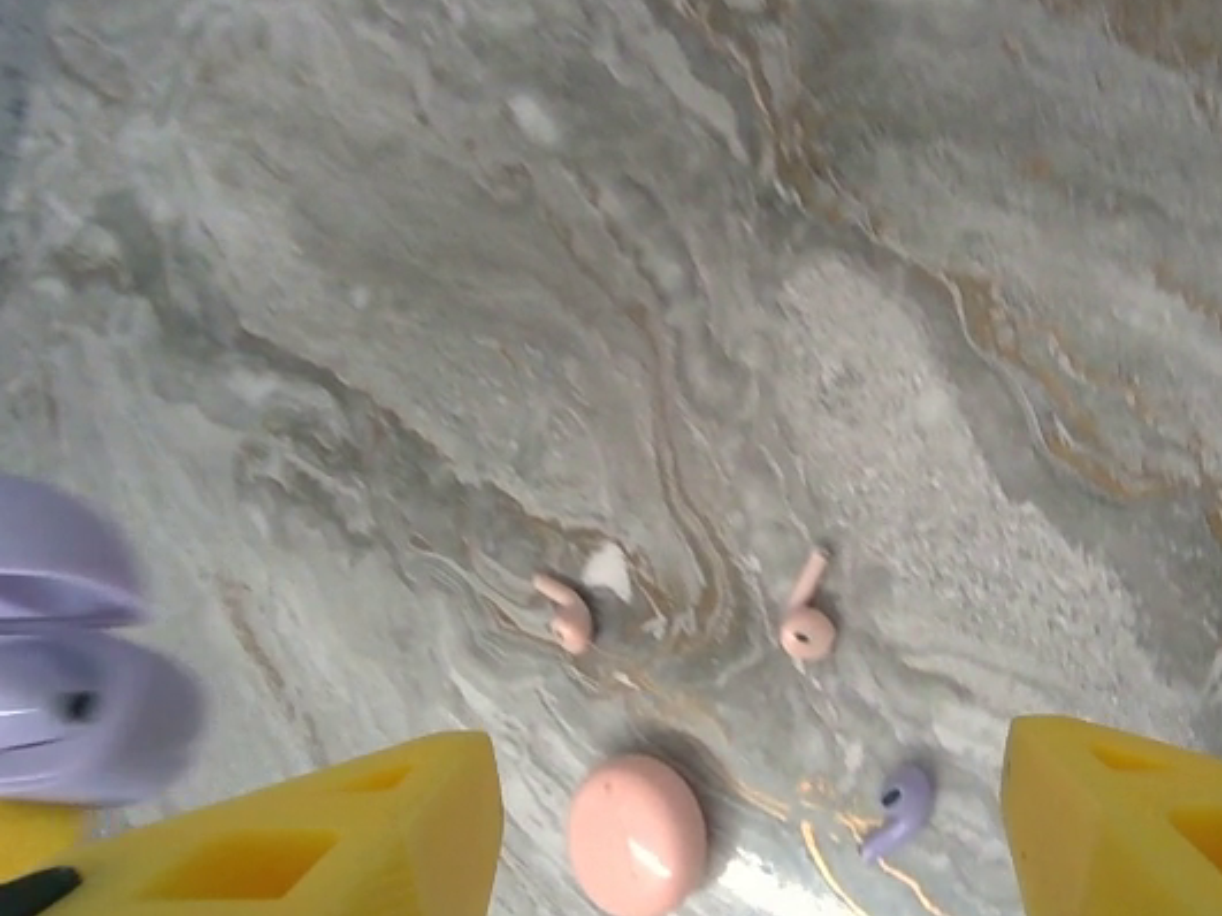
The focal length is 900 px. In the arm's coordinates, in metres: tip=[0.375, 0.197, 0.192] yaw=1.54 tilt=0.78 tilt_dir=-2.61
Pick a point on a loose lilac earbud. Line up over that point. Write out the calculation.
Loose lilac earbud: at (900, 804)
Where the gripper would land: (1049, 652)
Offset right in the image ≈ -0.041 m
Offset up in the image ≈ -0.041 m
Image right, in the arm's axes = (cos(yaw), sin(yaw)) = (cos(1.54), sin(1.54)) = (0.031, 1.000)
Image up, in the arm's axes = (-sin(yaw), cos(yaw)) = (-1.000, 0.031)
Move = offset right * image right + offset up * image up = -0.041 * (0.031, 1.000) + (-0.041) * (-1.000, 0.031) = (0.040, -0.042) m
Goal = tip + move = (0.375, 0.197) + (0.040, -0.042) = (0.415, 0.155) m
Length of the move = sqrt(0.040^2 + (-0.042)^2) = 0.058 m
Already lined up (within 0.02 m)? 0.058 >= 0.02, so no
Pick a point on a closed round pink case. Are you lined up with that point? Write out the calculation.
Closed round pink case: at (636, 836)
Where the gripper would land: (1049, 652)
Offset right in the image ≈ -0.123 m
Offset up in the image ≈ -0.057 m
Image right, in the arm's axes = (cos(yaw), sin(yaw)) = (cos(1.54), sin(1.54)) = (0.031, 1.000)
Image up, in the arm's axes = (-sin(yaw), cos(yaw)) = (-1.000, 0.031)
Move = offset right * image right + offset up * image up = -0.123 * (0.031, 1.000) + (-0.057) * (-1.000, 0.031) = (0.053, -0.125) m
Goal = tip + move = (0.375, 0.197) + (0.053, -0.125) = (0.428, 0.072) m
Length of the move = sqrt(0.053^2 + (-0.125)^2) = 0.136 m
Lined up (within 0.02 m)? 0.136 >= 0.02, so no
